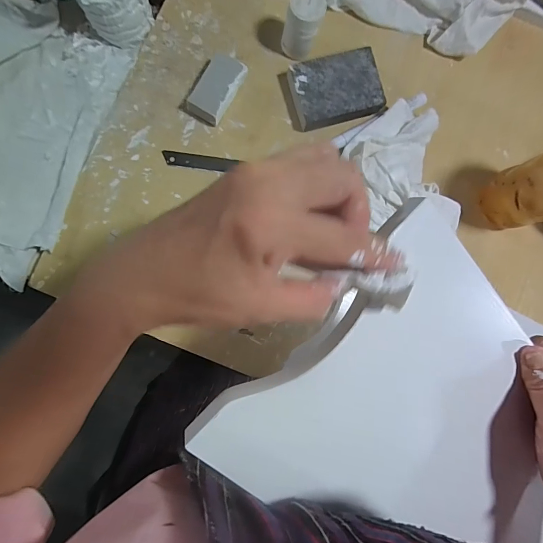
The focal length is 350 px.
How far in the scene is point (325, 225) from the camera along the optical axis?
0.15 meters

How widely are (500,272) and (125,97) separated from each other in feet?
1.60

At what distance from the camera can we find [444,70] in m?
0.42

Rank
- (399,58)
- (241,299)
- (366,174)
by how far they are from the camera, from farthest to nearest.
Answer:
(399,58), (366,174), (241,299)

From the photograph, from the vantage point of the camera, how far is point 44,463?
0.22 meters

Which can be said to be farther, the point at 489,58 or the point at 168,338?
the point at 489,58

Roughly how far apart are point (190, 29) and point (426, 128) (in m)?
0.29

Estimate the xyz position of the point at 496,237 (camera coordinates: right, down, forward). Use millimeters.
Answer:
(280, -42, 430)

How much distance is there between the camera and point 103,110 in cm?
37.7

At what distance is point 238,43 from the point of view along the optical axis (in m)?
0.40

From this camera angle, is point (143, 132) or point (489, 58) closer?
point (143, 132)

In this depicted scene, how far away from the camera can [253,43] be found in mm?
398

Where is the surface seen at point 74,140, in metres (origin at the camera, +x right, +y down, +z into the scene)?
(-0.214, -0.143, 0.376)

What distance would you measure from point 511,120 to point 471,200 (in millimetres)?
124

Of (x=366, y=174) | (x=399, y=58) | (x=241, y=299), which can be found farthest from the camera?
(x=399, y=58)

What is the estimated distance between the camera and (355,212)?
16.9cm

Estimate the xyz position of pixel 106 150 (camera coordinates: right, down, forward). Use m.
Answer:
(-0.180, -0.132, 0.377)

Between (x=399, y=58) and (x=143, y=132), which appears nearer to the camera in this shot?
(x=143, y=132)

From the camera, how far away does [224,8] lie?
0.40 m

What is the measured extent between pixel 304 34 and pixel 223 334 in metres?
0.34

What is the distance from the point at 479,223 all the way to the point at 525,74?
0.680ft

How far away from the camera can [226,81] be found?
373 mm

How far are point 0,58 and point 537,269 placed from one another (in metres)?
0.68
